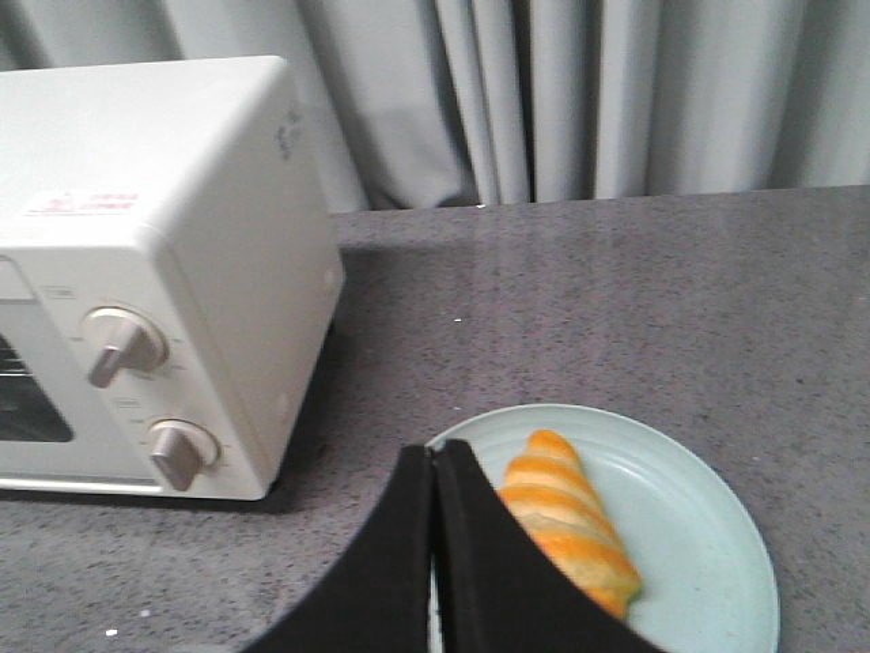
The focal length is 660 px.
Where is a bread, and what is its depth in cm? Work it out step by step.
Pixel: (548, 493)
Edge pixels: (521, 453), (633, 593)
Span in the image = √((633 - 521)² + (593 - 453)²) = 179 px
Actual span ≈ 9.2 cm
Distance from the camera = focal length · actual span / span in the image = 660 · 9.2 / 179 = 33.9 cm
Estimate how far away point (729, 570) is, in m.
0.34
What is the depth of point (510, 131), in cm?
60.4
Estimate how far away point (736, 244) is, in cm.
55.0
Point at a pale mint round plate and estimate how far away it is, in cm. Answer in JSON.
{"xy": [708, 599], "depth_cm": 33.2}
